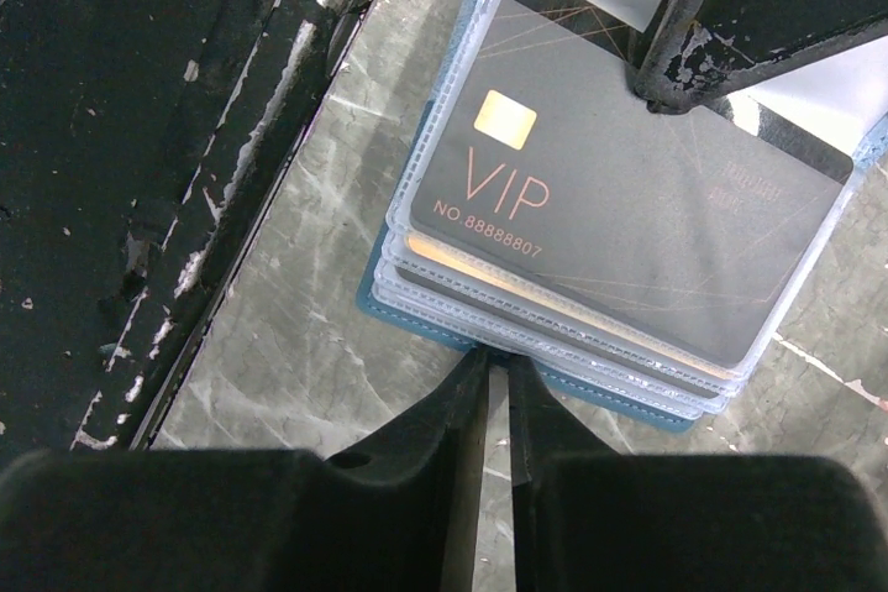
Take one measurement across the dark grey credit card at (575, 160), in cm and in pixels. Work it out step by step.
Physical span ≈ 8.5 cm
Edges: (455, 106), (798, 262)
Apparent span = √((798 − 455)² + (262 − 106)²) = 377 px
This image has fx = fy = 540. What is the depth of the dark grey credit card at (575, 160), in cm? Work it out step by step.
Depth = focal length × physical span ÷ apparent span = 540 × 8.5 ÷ 377 = 12.2 cm
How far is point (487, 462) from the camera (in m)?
0.164
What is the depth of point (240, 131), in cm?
13.1
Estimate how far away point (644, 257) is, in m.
0.120
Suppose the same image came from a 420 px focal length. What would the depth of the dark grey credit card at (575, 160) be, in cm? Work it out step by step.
Depth = focal length × physical span ÷ apparent span = 420 × 8.5 ÷ 377 = 9.5 cm
